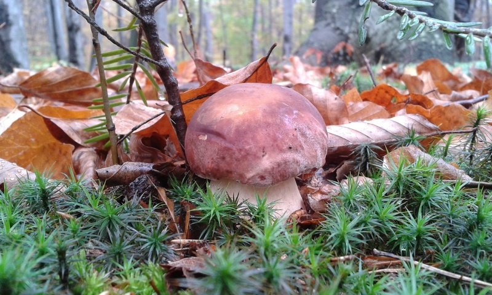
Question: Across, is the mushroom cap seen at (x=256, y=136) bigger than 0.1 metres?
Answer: Nope

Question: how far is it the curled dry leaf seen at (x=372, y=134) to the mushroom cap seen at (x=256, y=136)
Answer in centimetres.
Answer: 12.6 centimetres

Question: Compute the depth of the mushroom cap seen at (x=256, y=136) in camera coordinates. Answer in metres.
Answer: 0.284 metres

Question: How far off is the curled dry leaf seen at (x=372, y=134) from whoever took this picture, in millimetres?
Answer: 375 millimetres

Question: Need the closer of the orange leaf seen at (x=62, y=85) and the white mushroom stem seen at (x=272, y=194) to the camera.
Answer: The white mushroom stem

